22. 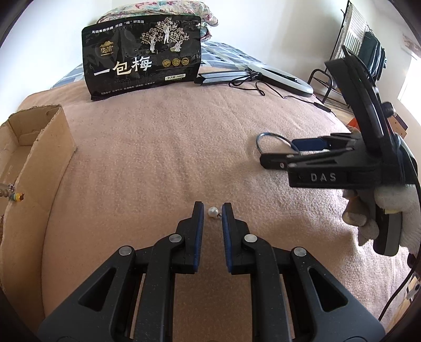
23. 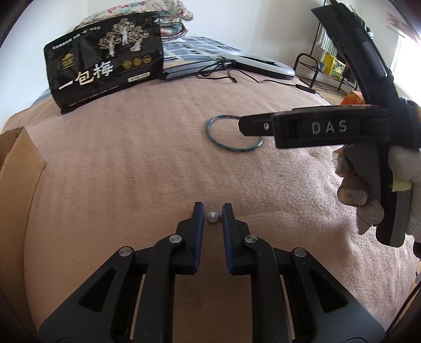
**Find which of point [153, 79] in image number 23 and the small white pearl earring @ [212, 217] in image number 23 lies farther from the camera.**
point [153, 79] in image number 23

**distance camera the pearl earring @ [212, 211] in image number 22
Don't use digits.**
five inches

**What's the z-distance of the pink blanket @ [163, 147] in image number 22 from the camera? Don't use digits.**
seven inches

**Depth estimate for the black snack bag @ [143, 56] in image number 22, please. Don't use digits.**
nine inches

